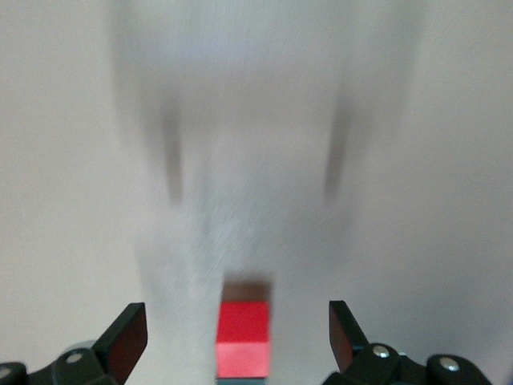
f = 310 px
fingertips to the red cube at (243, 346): 4 centimeters
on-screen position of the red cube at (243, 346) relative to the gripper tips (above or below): below
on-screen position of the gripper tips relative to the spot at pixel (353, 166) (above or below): below
